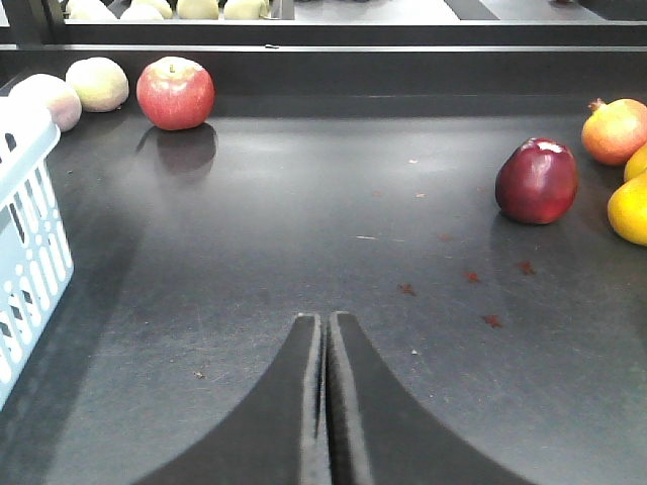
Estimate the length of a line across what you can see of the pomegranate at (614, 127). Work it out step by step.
Actual size ~ 7.6 cm
Edges: (614, 101), (614, 165)
Size in the image = 165 - 101 = 64 px
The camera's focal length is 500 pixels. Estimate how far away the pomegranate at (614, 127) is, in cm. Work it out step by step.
Depth = focal length * actual size / size in the image = 500 * 7.6 / 64 = 59.4 cm
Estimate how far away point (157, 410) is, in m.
0.356
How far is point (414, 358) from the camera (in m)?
0.396
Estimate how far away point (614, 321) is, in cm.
43.1
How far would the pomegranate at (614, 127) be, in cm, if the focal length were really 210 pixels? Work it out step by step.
Depth = focal length * actual size / size in the image = 210 * 7.6 / 64 = 24.9 cm
